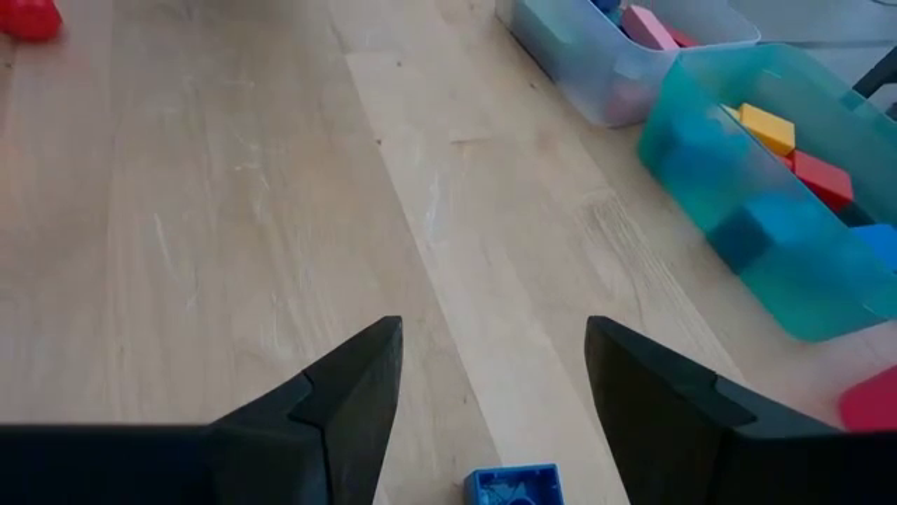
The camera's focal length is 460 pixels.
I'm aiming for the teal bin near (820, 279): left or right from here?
Right!
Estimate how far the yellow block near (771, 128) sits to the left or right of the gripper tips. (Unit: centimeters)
Best guess: 21.2 centimeters to the right.
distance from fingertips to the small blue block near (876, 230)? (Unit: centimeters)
roughly 29.0 centimeters
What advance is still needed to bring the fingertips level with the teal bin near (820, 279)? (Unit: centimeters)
The teal bin near (820, 279) is 11.5 centimeters ahead.
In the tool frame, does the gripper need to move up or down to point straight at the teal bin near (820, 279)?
Move down.
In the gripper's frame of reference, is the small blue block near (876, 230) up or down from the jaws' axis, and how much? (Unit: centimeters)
Go 2.5 centimeters down.
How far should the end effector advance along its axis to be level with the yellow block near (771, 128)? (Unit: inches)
Roughly 9.0 inches ahead of the tips.
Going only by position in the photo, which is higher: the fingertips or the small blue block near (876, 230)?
In the photo, the small blue block near (876, 230) appears higher than the fingertips.
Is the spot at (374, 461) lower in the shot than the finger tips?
Yes.
